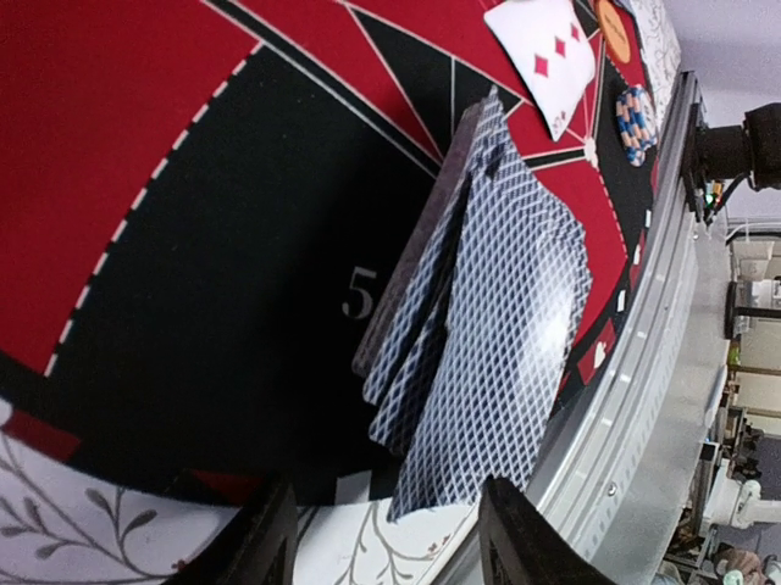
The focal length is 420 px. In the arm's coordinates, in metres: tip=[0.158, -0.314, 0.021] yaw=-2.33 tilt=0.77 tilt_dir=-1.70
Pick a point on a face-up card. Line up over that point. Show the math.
Face-up card: at (541, 33)
Where the gripper would land: (388, 497)
Gap right in the image ≈ 0.093 m
Gap up in the image ≈ 0.163 m
Image right, in the arm's axes = (cos(yaw), sin(yaw)) = (cos(-2.33), sin(-2.33)) = (-0.688, -0.725)
Image up, in the arm's axes = (-sin(yaw), cos(yaw)) = (0.725, -0.688)
Move = gap right × image right + gap up × image up = 0.093 × (-0.688, -0.725) + 0.163 × (0.725, -0.688) = (0.054, -0.180) m
New position = tip + move = (0.158, -0.314) + (0.054, -0.180) = (0.212, -0.494) m
Distance to move = √(0.054² + (-0.180)²) = 0.188 m
Already lined up (within 0.02 m)? 0.188 ≥ 0.02, so no
